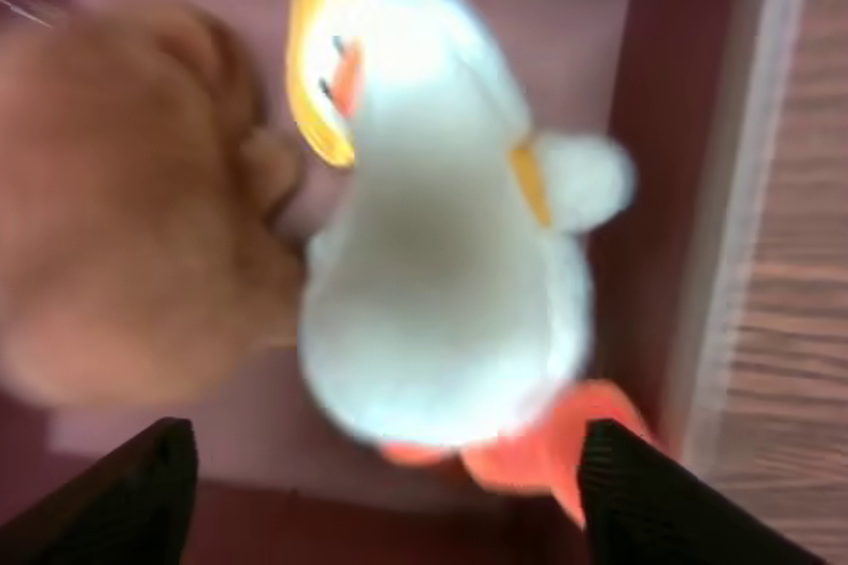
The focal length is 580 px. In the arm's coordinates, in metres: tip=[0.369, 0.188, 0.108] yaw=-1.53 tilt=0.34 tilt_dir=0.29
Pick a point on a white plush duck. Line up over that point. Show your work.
White plush duck: at (435, 261)
Spot straight below the gripper: (395, 364)
Offset right in the image ≈ 0.010 m
Offset up in the image ≈ 0.026 m
Image right, in the arm's axes = (cos(yaw), sin(yaw)) = (cos(-1.53), sin(-1.53)) = (0.041, -0.999)
Image up, in the arm's axes = (-sin(yaw), cos(yaw)) = (0.999, 0.041)
Move = offset right × image right + offset up × image up = 0.010 × (0.041, -0.999) + 0.026 × (0.999, 0.041) = (0.026, -0.009) m
New position = tip + move = (0.369, 0.188) + (0.026, -0.009) = (0.395, 0.179) m
Length of the move = √(0.026² + (-0.009)²) = 0.028 m
Lined up before the move (within 0.02 m)? 0.028 ≥ 0.02, so no
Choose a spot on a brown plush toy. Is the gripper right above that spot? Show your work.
Brown plush toy: at (104, 227)
Spot straight below the gripper: (395, 364)
Offset right in the image ≈ -0.065 m
Offset up in the image ≈ 0.034 m
Image right, in the arm's axes = (cos(yaw), sin(yaw)) = (cos(-1.53), sin(-1.53)) = (0.041, -0.999)
Image up, in the arm's axes = (-sin(yaw), cos(yaw)) = (0.999, 0.041)
Move = offset right × image right + offset up × image up = -0.065 × (0.041, -0.999) + 0.034 × (0.999, 0.041) = (0.031, 0.066) m
New position = tip + move = (0.369, 0.188) + (0.031, 0.066) = (0.400, 0.254) m
Length of the move = √(0.031² + 0.066²) = 0.073 m
Lined up (within 0.02 m)? 0.073 ≥ 0.02, so no
